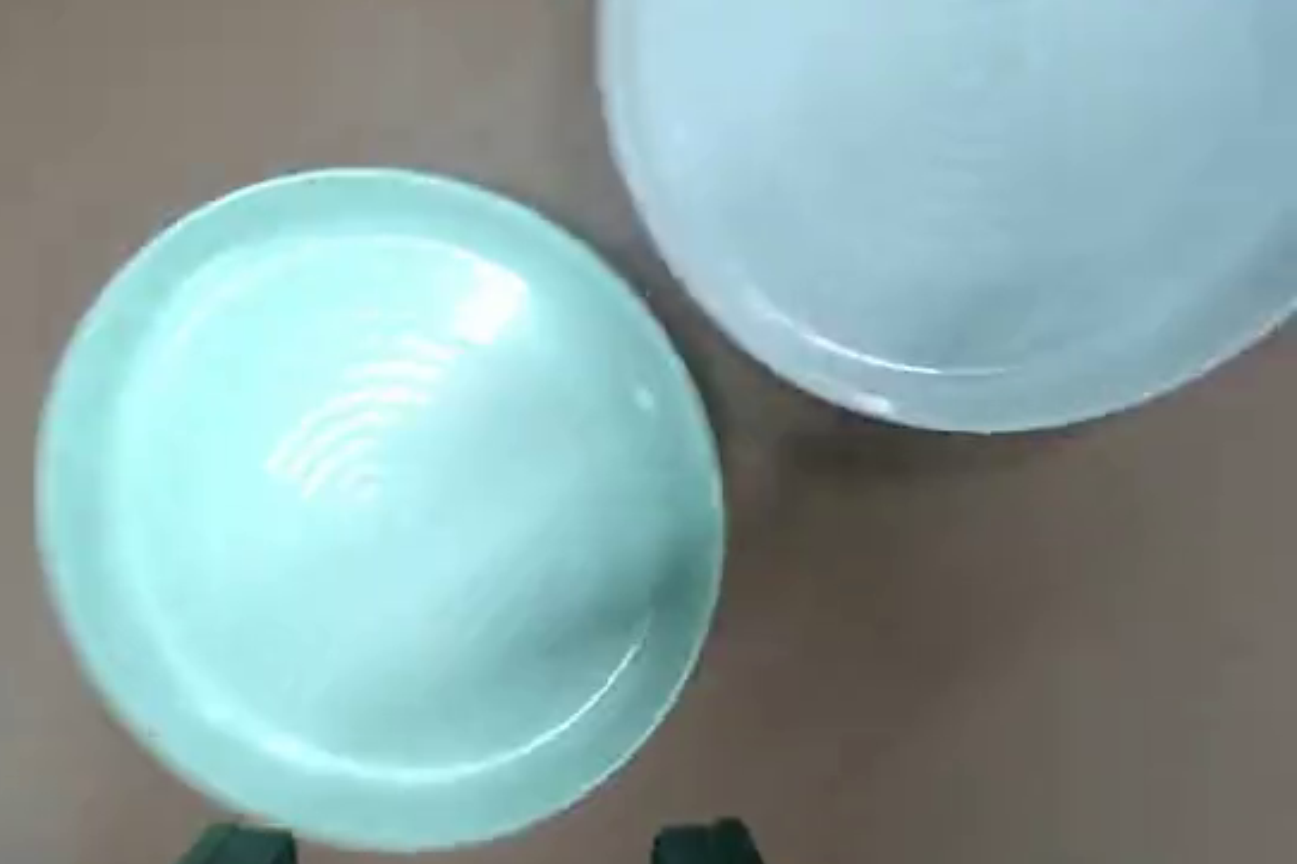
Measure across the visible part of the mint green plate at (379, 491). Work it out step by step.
True span ≈ 18.7 cm
Edges: (49, 398), (709, 618)
Span in pixels = √((709 - 49)² + (618 - 398)²) = 696 px
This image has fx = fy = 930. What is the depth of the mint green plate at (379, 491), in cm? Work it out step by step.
Distance = focal length · true span / span in pixels = 930 · 18.7 / 696 = 25.0 cm
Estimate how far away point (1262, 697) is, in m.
0.252
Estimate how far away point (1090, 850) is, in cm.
26.7
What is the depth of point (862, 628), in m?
0.258
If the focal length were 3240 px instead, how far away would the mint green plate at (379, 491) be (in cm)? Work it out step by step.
Distance = focal length · true span / span in pixels = 3240 · 18.7 / 696 = 87.1 cm
